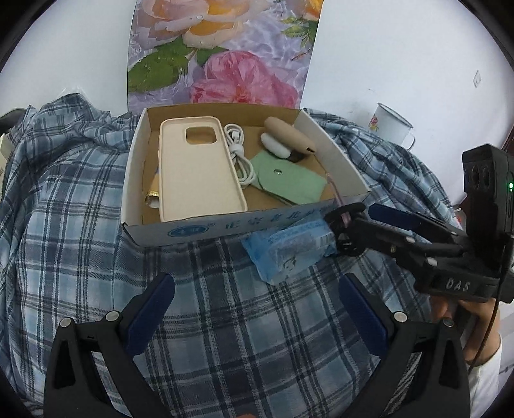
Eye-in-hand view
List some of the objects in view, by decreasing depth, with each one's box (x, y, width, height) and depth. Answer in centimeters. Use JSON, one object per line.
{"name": "white enamel mug", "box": [368, 103, 48, 47], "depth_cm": 33.3}
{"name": "white charging cable", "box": [224, 123, 32, 65], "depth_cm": 24.3}
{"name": "beige oval object", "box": [264, 117, 52, 38], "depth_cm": 22.1}
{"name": "green pouch", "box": [251, 150, 76, 54], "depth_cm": 21.5}
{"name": "beige phone case", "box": [159, 117, 89, 105], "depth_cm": 17.4}
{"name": "cardboard box", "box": [120, 103, 249, 144], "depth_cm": 15.3}
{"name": "blue tissue pack", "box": [242, 211, 94, 75], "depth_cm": 13.5}

